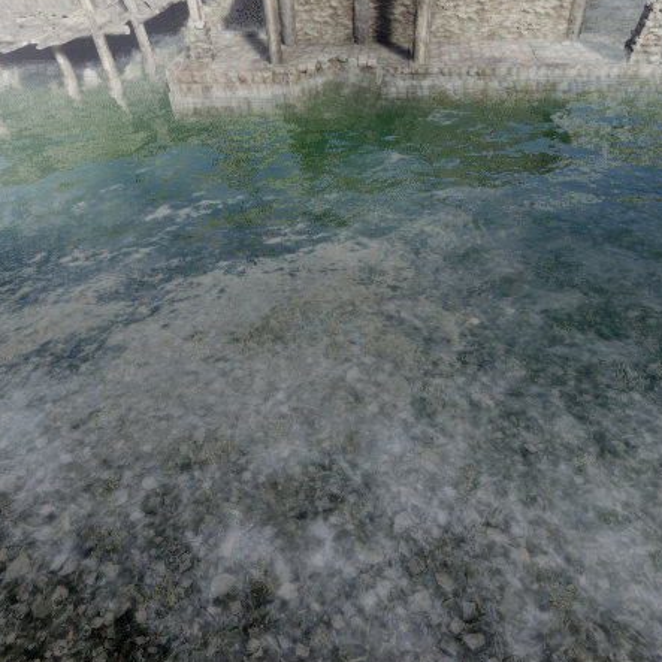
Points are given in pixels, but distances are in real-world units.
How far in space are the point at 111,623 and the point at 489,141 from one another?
1326 centimetres

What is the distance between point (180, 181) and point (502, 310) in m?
9.41

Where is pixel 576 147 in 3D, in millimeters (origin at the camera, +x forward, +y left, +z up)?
(12425, -6565, 4973)

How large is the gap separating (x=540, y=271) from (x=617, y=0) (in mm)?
15967

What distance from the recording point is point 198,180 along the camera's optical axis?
42.8 ft

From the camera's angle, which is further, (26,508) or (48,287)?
(48,287)

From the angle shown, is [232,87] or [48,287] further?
[232,87]

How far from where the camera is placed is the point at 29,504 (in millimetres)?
6500

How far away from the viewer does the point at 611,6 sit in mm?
17307

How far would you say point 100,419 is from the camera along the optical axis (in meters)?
7.59

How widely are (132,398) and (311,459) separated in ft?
10.5

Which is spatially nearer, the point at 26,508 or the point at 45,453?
the point at 26,508

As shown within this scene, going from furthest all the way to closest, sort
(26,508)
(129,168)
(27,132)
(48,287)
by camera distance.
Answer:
1. (27,132)
2. (129,168)
3. (48,287)
4. (26,508)

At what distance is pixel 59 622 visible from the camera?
17.7ft

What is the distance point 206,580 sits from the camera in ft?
18.5

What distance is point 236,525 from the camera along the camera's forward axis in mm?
6130

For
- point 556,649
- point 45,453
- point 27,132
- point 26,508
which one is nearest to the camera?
point 556,649

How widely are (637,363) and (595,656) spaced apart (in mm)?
4363

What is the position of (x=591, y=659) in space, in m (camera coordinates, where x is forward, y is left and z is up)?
(4.95, -2.43, -3.03)

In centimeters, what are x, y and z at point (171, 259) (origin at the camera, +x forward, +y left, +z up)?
(1059, 361, 166)

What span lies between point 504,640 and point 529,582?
69cm

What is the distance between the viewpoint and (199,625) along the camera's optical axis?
5.30 metres

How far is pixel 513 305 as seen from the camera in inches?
344
